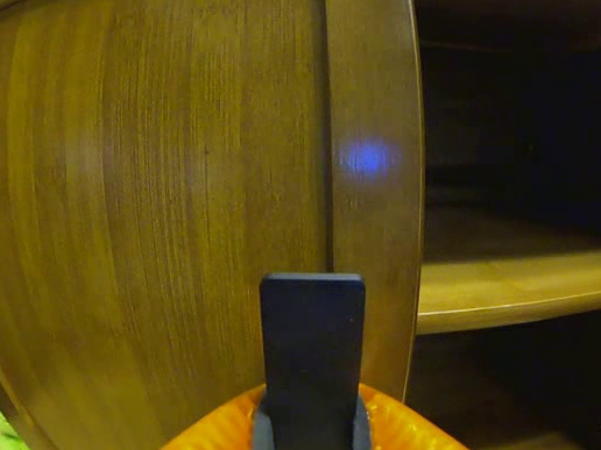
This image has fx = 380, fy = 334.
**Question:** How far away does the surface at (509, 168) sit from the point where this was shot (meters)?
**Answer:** 0.488 meters

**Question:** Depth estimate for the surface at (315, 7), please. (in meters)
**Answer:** 0.119 meters

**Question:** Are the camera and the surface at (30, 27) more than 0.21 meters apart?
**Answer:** no

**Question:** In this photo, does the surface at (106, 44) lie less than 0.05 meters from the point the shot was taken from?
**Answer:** no

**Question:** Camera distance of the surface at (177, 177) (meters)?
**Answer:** 0.138 meters

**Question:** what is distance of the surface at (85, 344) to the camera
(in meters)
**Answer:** 0.159 meters

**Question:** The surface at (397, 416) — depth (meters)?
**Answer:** 0.107 meters

